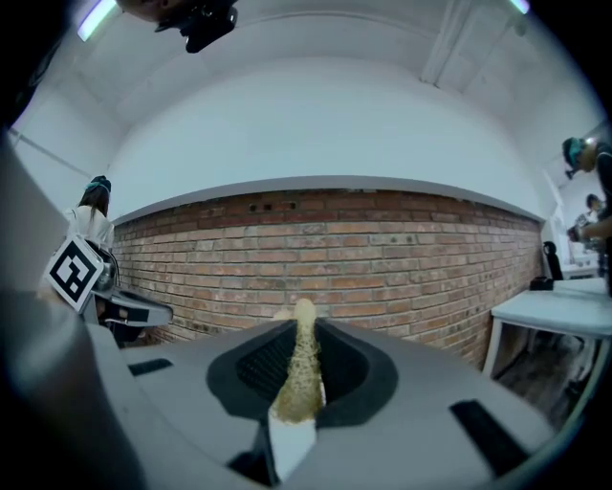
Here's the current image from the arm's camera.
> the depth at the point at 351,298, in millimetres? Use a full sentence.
As far as I can tell, the point at 351,298 is 559 millimetres from the camera.
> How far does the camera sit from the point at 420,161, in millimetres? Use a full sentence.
In camera coordinates, the point at 420,161 has a depth of 505 millimetres.
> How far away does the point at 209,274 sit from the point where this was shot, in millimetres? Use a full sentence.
The point at 209,274 has a depth from the camera of 607 millimetres.
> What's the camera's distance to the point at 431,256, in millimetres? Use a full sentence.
In camera coordinates, the point at 431,256 has a depth of 564 millimetres.
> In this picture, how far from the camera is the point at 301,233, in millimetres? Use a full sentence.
Looking through the camera, the point at 301,233 is about 616 millimetres away.
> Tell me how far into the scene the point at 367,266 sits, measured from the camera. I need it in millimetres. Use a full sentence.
Measured from the camera, the point at 367,266 is 577 millimetres away.
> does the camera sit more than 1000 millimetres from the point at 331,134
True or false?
false
